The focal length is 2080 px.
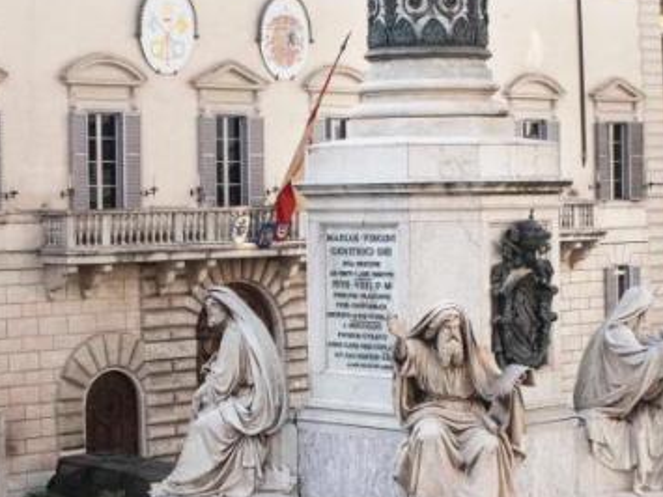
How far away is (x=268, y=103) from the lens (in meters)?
38.9

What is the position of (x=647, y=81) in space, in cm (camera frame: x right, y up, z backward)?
(699, 371, -4691)

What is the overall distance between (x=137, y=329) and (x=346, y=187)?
18785 millimetres

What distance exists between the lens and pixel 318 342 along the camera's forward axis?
18.6 metres

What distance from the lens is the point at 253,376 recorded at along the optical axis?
18.7 meters

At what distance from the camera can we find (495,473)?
17.0 meters

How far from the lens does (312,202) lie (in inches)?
730

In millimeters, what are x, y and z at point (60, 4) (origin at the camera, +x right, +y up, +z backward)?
(-4618, 4166, -35333)

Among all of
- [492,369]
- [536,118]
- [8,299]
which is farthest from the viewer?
[536,118]

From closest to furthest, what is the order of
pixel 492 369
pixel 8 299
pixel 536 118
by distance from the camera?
pixel 492 369 → pixel 8 299 → pixel 536 118

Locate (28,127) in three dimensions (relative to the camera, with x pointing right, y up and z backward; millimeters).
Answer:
(-5082, 2028, -34758)

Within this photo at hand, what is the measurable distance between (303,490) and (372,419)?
3.55 feet

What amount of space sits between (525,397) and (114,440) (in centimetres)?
1914

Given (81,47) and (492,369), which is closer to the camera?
(492,369)

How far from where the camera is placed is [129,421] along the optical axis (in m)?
36.7

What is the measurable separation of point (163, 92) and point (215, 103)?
136 cm

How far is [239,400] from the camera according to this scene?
61.4 feet

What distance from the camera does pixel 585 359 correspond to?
63.9ft

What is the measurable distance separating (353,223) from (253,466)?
2.40 metres

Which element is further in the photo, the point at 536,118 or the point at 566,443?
the point at 536,118

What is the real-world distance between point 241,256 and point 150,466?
5239 mm

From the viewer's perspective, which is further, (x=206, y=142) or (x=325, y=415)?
(x=206, y=142)

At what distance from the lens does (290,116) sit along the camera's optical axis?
1545 inches
